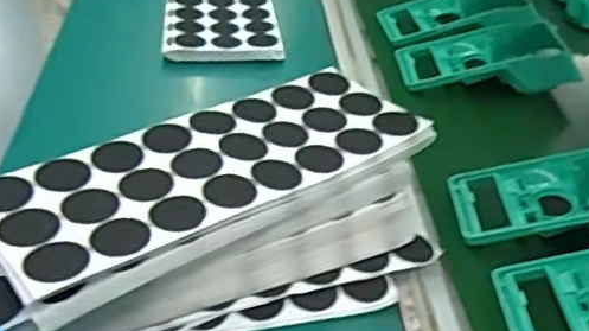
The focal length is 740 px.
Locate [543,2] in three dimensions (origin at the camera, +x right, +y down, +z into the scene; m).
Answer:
(0.383, -0.250, 1.119)

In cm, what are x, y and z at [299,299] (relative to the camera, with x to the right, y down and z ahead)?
(0.3, 9.0, 50.8)

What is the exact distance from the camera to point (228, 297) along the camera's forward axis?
0.494 metres

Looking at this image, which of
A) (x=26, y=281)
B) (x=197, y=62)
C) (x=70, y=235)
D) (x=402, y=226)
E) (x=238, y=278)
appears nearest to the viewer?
(x=26, y=281)

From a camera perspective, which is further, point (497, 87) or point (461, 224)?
point (497, 87)

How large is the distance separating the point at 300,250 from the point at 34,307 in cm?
17.9

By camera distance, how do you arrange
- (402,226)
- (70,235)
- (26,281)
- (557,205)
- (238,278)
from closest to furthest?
(26,281) → (70,235) → (238,278) → (402,226) → (557,205)

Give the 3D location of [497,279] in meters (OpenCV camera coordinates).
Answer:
(0.148, 0.083, 0.545)

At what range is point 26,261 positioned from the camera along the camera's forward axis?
41.1 cm

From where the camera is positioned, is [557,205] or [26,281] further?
[557,205]

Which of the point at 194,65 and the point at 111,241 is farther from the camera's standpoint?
the point at 194,65

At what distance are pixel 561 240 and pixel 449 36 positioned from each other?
0.326 meters

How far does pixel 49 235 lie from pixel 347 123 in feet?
0.763

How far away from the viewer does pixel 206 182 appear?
484mm

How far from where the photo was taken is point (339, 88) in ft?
1.979

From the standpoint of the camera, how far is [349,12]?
1205mm

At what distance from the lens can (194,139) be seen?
1.716 ft

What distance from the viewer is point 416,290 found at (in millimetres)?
531

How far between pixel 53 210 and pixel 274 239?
5.49 inches

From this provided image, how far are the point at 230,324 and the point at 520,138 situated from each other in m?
0.404

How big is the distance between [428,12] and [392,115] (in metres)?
0.371

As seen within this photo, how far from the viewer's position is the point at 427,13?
898 mm

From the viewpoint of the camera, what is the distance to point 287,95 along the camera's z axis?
0.598 meters
